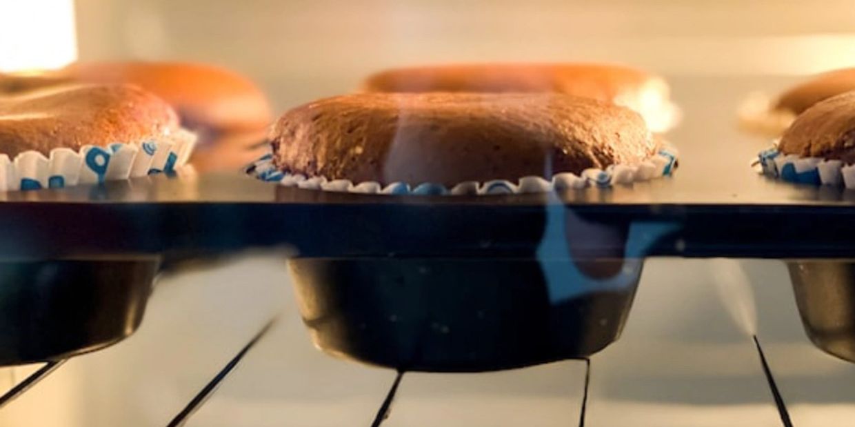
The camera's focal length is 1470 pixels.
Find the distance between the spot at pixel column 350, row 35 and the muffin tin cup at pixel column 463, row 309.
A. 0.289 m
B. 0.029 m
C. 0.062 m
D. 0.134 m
C
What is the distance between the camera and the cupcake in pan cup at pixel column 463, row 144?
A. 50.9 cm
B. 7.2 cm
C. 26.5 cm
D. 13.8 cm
C
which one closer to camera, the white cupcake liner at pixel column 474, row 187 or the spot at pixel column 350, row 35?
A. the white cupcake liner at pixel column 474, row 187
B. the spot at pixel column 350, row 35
A
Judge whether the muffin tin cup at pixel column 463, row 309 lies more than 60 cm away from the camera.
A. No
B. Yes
A
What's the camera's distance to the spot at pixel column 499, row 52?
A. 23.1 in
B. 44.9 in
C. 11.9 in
C
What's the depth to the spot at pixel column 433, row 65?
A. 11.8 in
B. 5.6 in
A
